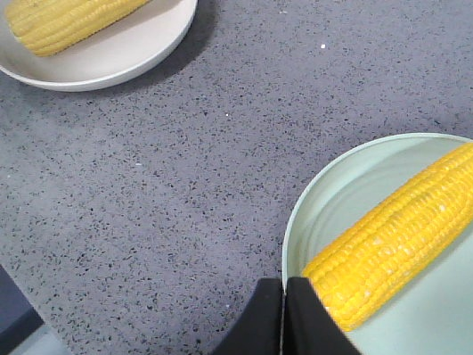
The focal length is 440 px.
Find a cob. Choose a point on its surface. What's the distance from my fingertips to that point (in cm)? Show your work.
Where the fingertips would meet: pixel (285, 308), depth ≈ 12.0 cm
Cob: pixel (367, 265), depth ≈ 24.9 cm
Forward = object depth - fingertip depth = 24.9 - 12.0 = 12.9 cm
Right of the fingertips ≈ 4.6 cm
Down from the fingertips ≈ 0.8 cm
Distance = √(forward² + right² + down²) = √(12.9² + 4.6² + 0.8²) = 13.7 cm
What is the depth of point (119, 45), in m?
0.40
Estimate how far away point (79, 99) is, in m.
0.38
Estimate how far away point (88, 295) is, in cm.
29.8
